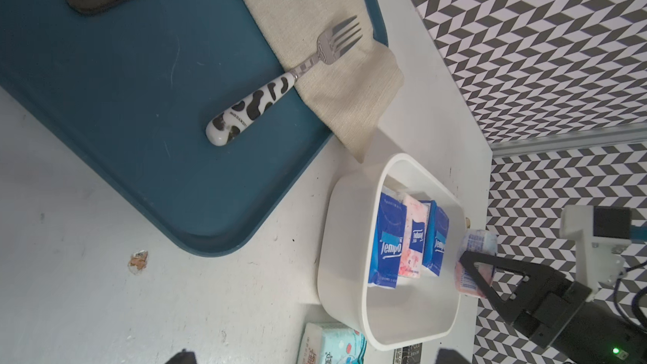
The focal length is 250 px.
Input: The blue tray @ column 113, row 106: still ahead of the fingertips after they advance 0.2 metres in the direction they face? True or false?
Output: false
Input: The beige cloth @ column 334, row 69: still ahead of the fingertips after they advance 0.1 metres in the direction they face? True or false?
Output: true
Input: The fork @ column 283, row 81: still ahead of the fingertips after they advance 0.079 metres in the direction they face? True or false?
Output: true
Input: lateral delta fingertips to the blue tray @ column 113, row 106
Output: 10.1 centimetres left
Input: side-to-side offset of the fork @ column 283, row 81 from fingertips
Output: 1.1 centimetres left
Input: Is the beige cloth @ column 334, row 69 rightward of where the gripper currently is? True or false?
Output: true
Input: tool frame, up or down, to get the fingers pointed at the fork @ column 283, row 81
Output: up
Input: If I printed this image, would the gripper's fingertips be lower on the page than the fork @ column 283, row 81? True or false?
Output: true
